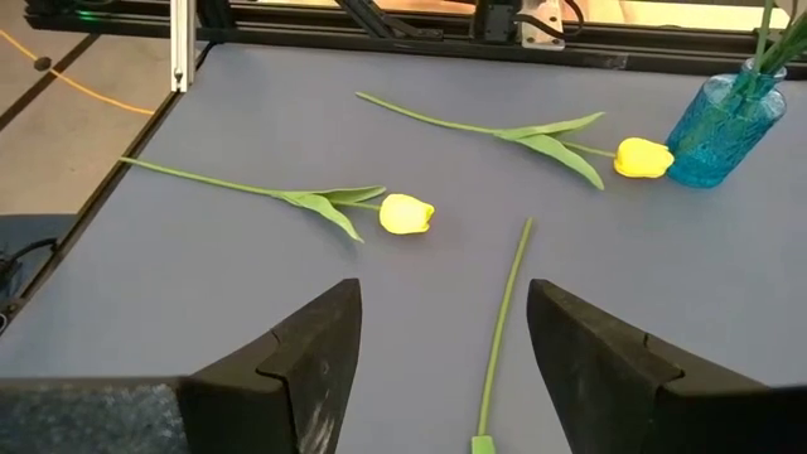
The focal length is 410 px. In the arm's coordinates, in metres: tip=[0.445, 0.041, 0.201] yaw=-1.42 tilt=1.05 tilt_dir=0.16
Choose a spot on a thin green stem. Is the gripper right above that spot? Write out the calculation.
Thin green stem: pixel (499, 331)
Going straight down, the gripper lands at: (432, 452)
Offset right in the picture ≈ 0.053 m
Offset up in the picture ≈ 0.079 m
Picture right, in the arm's axes = (cos(yaw), sin(yaw)) = (cos(-1.42), sin(-1.42)) = (0.150, -0.989)
Picture up, in the arm's axes = (-sin(yaw), cos(yaw)) = (0.989, 0.150)
Move = offset right × picture right + offset up × picture up = 0.053 × (0.150, -0.989) + 0.079 × (0.989, 0.150) = (0.086, -0.041) m
New position = tip + move = (0.445, 0.041) + (0.086, -0.041) = (0.531, 0.000) m
Distance to move = √(0.086² + (-0.041)²) = 0.095 m
Lined up (within 0.02 m)? 0.095 ≥ 0.02, so no
